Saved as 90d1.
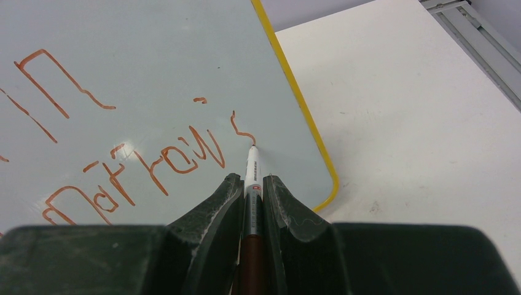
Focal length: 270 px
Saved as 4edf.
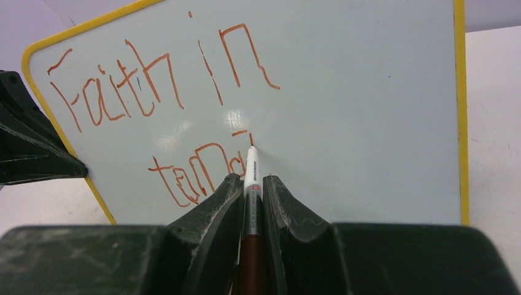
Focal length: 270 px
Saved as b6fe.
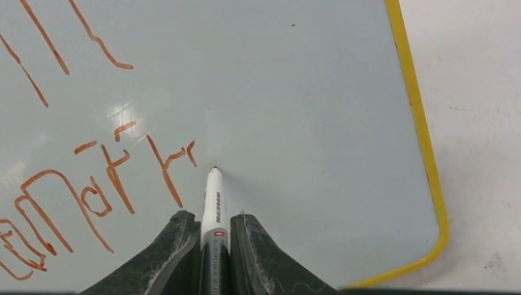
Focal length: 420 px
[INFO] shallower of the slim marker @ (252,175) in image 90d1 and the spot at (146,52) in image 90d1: slim marker @ (252,175) in image 90d1
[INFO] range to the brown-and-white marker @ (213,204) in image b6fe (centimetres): 14.5
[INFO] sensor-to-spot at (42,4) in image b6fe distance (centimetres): 19.3
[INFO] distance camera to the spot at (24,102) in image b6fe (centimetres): 20.9
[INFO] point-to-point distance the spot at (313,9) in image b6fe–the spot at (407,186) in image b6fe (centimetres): 12.0
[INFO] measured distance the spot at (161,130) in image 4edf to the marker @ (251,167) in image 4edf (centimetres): 10.9
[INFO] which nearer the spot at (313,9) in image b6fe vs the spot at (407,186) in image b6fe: spot at (313,9) in image b6fe
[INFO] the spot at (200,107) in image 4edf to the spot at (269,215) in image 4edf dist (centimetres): 15.2
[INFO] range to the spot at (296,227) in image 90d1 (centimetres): 7.5
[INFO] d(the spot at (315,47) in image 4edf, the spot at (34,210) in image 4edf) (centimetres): 63.3
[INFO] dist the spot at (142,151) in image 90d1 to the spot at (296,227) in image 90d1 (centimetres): 17.3
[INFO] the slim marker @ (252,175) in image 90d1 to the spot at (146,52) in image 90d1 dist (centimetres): 12.0
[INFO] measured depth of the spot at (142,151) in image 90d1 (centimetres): 21.2
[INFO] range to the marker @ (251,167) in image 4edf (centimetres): 17.6
